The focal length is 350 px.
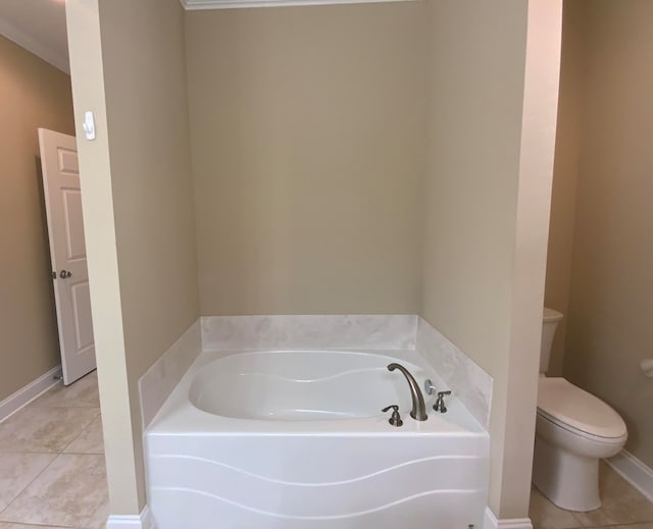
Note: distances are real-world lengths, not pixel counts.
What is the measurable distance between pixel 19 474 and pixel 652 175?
345 cm

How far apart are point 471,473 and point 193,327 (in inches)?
63.0

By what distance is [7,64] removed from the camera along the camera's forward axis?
7.60 ft

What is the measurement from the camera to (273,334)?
2.21m

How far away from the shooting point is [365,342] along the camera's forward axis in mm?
2225

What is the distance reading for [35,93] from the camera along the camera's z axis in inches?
101

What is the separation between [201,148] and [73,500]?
74.3 inches

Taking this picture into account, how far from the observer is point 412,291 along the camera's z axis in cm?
217

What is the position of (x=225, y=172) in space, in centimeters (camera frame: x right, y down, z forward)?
(-60, -55, 208)

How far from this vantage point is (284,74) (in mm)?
2006

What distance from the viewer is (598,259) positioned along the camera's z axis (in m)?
1.95

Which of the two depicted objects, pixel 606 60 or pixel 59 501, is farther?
pixel 606 60

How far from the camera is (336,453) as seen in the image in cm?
136

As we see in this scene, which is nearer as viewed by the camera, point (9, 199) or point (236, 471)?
point (236, 471)

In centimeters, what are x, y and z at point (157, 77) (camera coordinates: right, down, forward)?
(-78, -86, 161)

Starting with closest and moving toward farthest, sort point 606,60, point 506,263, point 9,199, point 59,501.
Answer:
point 506,263 < point 59,501 < point 606,60 < point 9,199

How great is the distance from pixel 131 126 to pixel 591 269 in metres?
2.44

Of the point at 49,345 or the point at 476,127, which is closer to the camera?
the point at 476,127

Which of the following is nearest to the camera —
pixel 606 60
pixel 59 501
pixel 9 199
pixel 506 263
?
pixel 506 263

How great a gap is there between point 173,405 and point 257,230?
1039 mm

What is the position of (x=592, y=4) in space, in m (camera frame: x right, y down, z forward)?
(1.50, -1.47, 1.96)

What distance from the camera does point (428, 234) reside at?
6.64 ft

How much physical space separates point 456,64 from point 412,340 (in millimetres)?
1546
